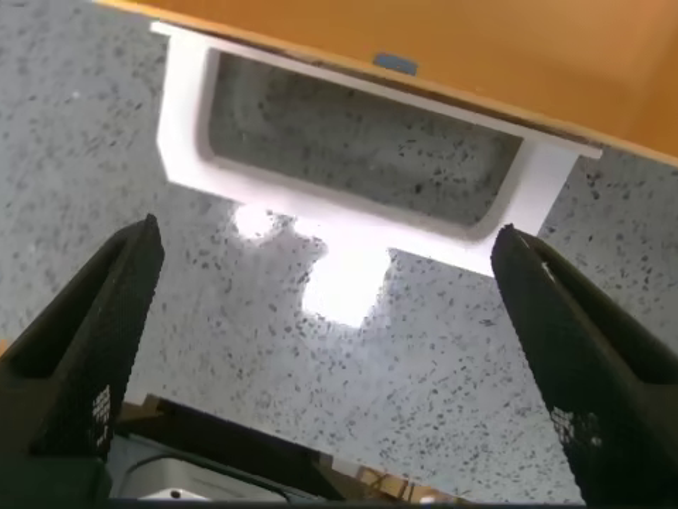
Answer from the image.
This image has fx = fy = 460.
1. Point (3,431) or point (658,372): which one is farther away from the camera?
Point (658,372)
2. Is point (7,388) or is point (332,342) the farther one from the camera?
Point (332,342)
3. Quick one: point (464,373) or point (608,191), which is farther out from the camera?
Point (464,373)
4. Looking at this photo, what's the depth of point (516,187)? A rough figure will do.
17 centimeters
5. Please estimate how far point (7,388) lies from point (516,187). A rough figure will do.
16 centimeters
